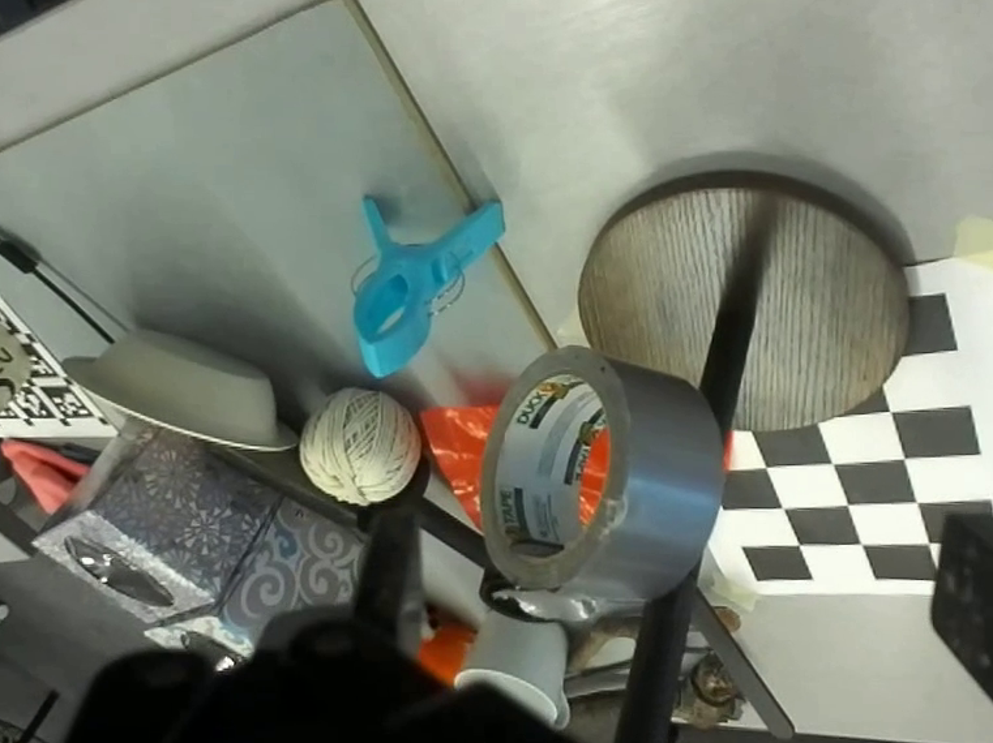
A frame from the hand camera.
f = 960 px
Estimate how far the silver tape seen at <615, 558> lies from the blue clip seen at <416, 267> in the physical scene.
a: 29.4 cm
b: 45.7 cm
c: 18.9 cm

c: 18.9 cm

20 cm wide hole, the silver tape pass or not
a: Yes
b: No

a: Yes

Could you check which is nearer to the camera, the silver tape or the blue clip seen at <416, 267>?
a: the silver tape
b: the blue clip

a: the silver tape

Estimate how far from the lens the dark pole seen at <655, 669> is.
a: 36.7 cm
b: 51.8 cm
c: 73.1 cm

a: 36.7 cm

